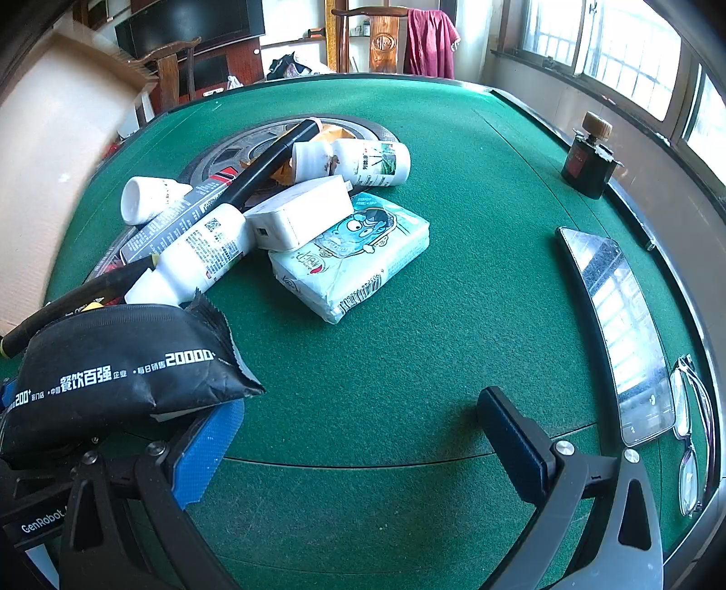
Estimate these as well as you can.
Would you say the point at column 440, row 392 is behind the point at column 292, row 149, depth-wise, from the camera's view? no
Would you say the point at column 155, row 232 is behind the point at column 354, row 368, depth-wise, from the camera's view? yes
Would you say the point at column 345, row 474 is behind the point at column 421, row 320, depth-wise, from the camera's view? no
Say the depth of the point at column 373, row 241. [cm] Somewhere near 13.8 cm.
